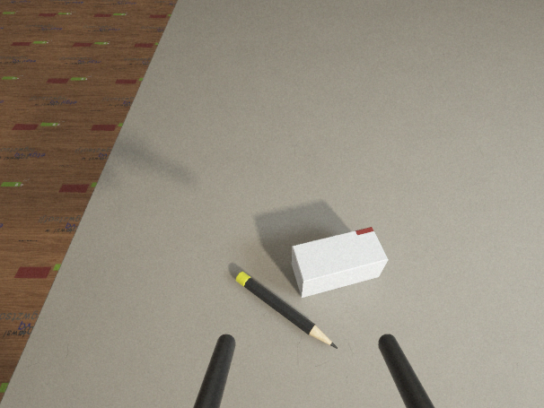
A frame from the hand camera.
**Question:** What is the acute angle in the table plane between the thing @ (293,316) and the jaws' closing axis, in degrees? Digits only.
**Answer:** 36

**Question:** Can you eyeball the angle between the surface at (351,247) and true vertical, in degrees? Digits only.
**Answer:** 90

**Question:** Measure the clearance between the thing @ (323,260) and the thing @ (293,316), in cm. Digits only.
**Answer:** 1.3

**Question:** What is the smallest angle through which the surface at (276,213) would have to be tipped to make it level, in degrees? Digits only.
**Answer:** 0

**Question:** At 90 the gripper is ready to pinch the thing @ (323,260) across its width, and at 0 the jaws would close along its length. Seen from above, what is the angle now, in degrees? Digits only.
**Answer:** 15

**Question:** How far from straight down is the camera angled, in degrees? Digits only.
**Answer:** 35

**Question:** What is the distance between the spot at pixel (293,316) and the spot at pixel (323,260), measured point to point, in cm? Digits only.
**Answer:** 5.5

